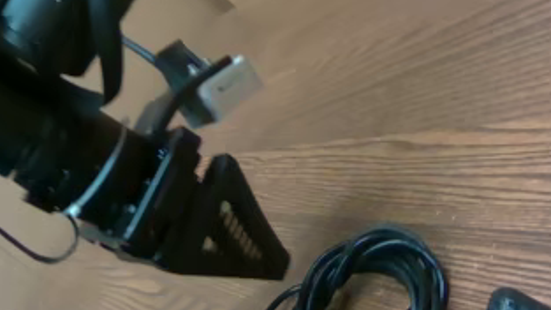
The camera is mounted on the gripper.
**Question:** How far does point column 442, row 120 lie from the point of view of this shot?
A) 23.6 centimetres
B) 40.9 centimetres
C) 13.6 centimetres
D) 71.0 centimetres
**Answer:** B

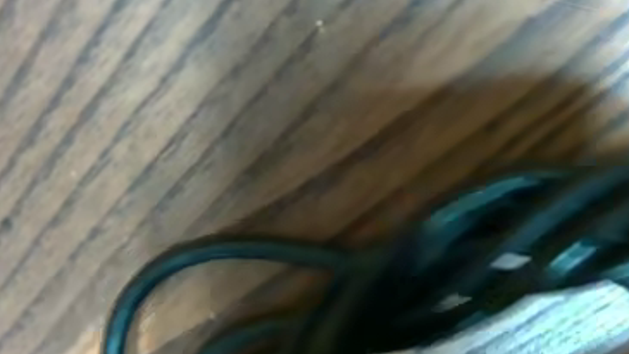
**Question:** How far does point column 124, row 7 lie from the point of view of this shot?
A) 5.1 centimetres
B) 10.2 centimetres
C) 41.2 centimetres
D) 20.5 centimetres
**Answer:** B

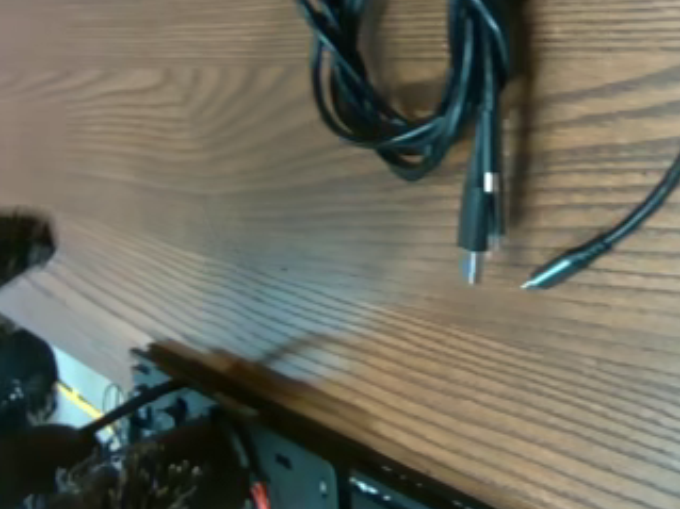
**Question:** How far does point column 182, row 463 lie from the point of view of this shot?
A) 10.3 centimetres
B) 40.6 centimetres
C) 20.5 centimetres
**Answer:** B

